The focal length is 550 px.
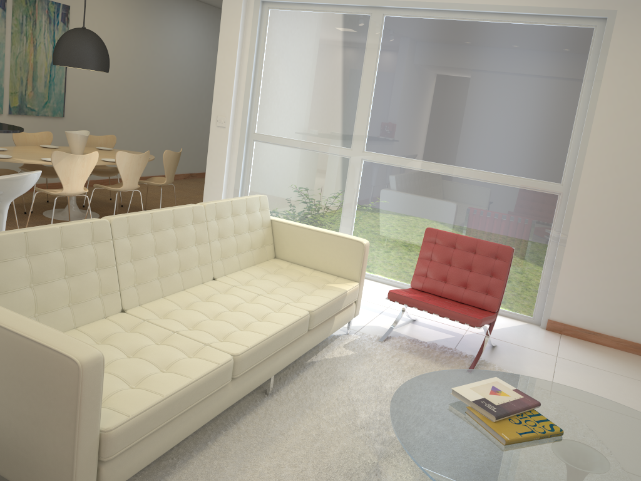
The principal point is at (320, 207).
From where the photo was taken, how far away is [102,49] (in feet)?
20.3

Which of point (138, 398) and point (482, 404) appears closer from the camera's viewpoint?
point (138, 398)

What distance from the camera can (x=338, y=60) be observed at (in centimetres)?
555

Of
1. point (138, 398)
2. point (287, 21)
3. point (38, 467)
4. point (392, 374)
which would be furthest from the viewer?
point (287, 21)

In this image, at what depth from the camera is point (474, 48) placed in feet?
16.3

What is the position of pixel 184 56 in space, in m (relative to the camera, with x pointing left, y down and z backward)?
(2.38, -2.66, -9.72)

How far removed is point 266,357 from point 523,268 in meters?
2.96

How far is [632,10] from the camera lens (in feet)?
14.3

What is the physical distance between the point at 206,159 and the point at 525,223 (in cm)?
725

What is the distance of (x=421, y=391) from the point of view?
2.60 metres

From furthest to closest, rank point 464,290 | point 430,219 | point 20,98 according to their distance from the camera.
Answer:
point 20,98
point 430,219
point 464,290

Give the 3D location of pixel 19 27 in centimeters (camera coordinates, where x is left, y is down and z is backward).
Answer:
(376, -225, -692)

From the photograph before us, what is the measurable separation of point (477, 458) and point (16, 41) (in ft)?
23.6

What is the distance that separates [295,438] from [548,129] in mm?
3419

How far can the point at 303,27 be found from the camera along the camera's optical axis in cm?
569

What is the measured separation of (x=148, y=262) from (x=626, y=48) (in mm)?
3958

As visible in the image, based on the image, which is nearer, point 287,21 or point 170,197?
point 287,21

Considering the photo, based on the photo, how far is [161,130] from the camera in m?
9.56

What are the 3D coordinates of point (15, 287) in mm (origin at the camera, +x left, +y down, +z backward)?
(1321, 347, -2403)

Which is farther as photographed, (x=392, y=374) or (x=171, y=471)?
(x=392, y=374)

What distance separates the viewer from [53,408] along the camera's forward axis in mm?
1864

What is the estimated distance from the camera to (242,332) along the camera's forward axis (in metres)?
2.89

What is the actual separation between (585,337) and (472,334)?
3.45 ft
